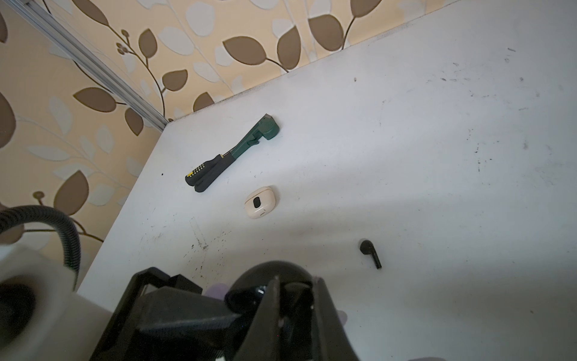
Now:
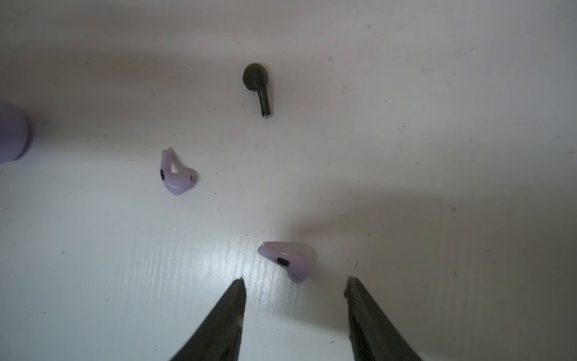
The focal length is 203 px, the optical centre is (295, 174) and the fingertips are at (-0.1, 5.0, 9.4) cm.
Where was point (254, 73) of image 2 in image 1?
[368, 246]
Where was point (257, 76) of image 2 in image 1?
[370, 248]
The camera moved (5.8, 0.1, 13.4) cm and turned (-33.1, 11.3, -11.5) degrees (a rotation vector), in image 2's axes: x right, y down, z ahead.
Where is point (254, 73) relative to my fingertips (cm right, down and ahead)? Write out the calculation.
Match in image 1: (368, 246)
Lens distortion: small
With the camera's turn undone = (368, 246) rotated by (33.1, -11.3, 11.5) degrees = (320, 133)
Disparity in x = 320 − 254 = 66 px
Pixels from centre = 320 − 295 = 25 px
Depth = (focal length × move right − pixels from centre × move ahead) / disparity = (203 × 5.8 − 25 × 13.4) / 66 = (1177.4 − 335) / 66 = 842.4 / 66 = 12.8 cm
Right of the camera ≈ -2.6 cm
Down from the camera ≈ -6.0 cm
From the fingertips = (right, down, depth) − fingertips = (-2.6, -6.0, 12.8) − (-0.1, 5.0, 9.4) = (-2.5, -11.0, 3.4) cm
Between the fingers? no
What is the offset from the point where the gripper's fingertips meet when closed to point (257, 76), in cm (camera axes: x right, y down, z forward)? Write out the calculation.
Match in image 1: (370, 248)
Lens distortion: small
With the camera's turn undone = (370, 248) rotated by (33.1, -11.3, 11.5) degrees = (321, 135)
Disparity in x = 321 − 257 = 64 px
Pixels from centre = 321 − 295 = 26 px
Depth = (focal length × move right − pixels from centre × move ahead) / disparity = (203 × 5.8 − 26 × 13.4) / 64 = (1177.4 − 348.4) / 64 = 829 / 64 = 13.0 cm
Right of the camera ≈ -2.4 cm
Down from the camera ≈ -5.9 cm
From the fingertips = (right, down, depth) − fingertips = (-2.4, -5.9, 13.0) − (-0.1, 5.0, 9.4) = (-2.3, -10.9, 3.6) cm
Between the fingers? no
